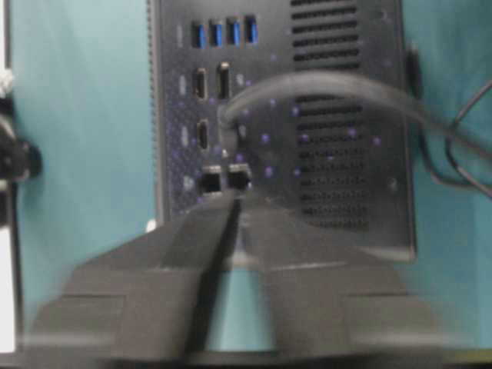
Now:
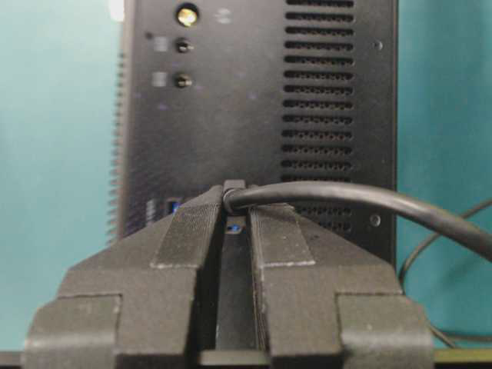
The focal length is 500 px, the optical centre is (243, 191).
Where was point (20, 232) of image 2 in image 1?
[106, 134]
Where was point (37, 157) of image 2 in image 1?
[112, 65]
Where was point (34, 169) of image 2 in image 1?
[112, 76]
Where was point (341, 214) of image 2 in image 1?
[349, 15]
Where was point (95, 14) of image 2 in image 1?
out of view
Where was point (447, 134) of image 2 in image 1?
out of view
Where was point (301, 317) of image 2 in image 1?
moved
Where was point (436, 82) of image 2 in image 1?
out of view
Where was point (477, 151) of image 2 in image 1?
out of view
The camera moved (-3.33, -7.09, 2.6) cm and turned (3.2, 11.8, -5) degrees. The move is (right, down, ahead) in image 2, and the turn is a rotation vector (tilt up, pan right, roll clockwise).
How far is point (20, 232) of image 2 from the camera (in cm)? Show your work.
In image 1: (106, 134)
Lens distortion: small
With the camera's turn undone = (106, 134) rotated by (-3.2, -11.8, 5) degrees = (-7, 141)
Shift in y = 141 − 232 = -91 px
Pixels from centre = 141 − 191 = -50 px
Depth = (focal length × move down − pixels from centre × move ahead) / shift = (500 × (-7.09) − (-50) × 2.6) / (-91) = (-3545 − (-130)) / (-91) = -3415 / (-91) = 37.5 cm
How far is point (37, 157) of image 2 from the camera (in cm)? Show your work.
In image 1: (112, 65)
Lens distortion: small
With the camera's turn undone = (112, 65) rotated by (-3.2, -11.8, 5) degrees = (8, 70)
Shift in y = 70 − 157 = -87 px
Pixels from centre = 70 − 191 = -121 px
Depth = (focal length × move down − pixels from centre × move ahead) / shift = (500 × (-7.09) − (-121) × 2.6) / (-87) = (-3545 − (-314.6)) / (-87) = -3230.4 / (-87) = 37.1 cm
